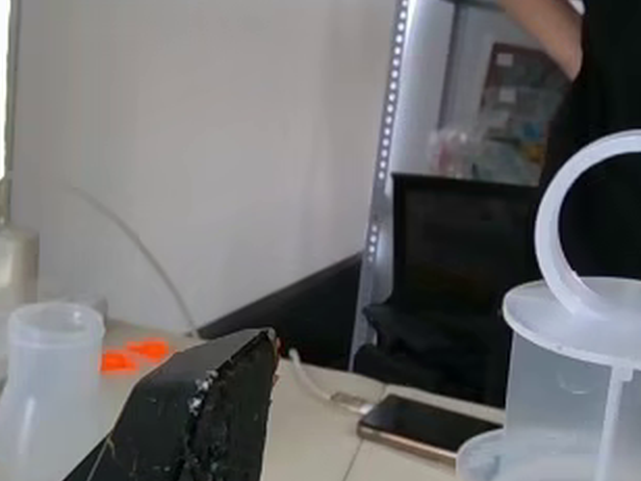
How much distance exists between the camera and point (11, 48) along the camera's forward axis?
1.03 metres

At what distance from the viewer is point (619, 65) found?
0.83 meters

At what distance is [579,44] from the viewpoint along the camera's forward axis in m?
0.91

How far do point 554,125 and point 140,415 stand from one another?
0.86m

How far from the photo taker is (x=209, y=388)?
3.14 inches

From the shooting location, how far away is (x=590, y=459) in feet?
0.41

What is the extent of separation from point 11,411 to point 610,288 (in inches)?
14.97

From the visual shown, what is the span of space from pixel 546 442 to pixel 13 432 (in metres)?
0.37

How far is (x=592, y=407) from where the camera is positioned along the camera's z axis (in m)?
0.12

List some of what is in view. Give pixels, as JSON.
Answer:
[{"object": "plunger ring", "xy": [639, 223]}]

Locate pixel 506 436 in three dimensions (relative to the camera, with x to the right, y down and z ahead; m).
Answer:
(0.032, 0.034, 0.137)

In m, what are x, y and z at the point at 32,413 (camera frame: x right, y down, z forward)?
(-0.149, 0.090, 0.437)

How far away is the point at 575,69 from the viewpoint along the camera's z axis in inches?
36.12

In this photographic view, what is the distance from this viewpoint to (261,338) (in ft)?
0.34

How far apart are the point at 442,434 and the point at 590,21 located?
0.48 metres
